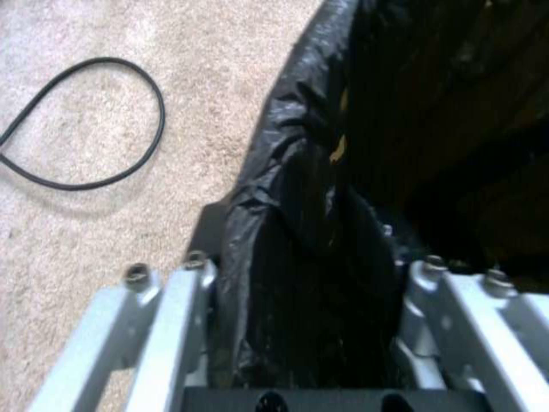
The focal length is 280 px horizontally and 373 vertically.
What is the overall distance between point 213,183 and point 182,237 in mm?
64

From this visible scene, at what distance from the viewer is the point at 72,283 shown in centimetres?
32.0

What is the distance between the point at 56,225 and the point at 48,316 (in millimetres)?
82

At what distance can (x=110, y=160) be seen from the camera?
368 millimetres

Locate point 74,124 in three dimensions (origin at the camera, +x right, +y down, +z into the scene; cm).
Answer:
(-28.0, -8.6, 38.5)

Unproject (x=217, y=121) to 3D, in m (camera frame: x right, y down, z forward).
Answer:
(-0.082, -0.089, 0.391)

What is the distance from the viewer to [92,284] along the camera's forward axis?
1.050ft

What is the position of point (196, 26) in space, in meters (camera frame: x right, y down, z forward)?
(-0.124, -0.212, 0.437)

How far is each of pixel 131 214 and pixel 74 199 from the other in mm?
76

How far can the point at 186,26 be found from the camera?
1.437 ft

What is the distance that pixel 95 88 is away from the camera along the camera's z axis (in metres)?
0.404

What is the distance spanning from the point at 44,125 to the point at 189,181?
219 millimetres

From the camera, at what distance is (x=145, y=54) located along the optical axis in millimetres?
424

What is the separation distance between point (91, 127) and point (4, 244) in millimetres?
146

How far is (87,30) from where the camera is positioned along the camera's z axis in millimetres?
438

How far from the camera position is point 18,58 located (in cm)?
42.5

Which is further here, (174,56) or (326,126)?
(174,56)

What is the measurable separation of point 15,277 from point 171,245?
0.180m

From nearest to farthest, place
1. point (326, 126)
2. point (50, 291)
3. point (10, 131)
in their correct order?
point (326, 126) → point (50, 291) → point (10, 131)

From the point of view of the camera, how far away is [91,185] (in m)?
0.346

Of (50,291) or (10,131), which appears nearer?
(50,291)

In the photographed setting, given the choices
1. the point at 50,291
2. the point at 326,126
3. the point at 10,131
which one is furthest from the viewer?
the point at 10,131

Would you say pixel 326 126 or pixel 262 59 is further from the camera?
pixel 262 59
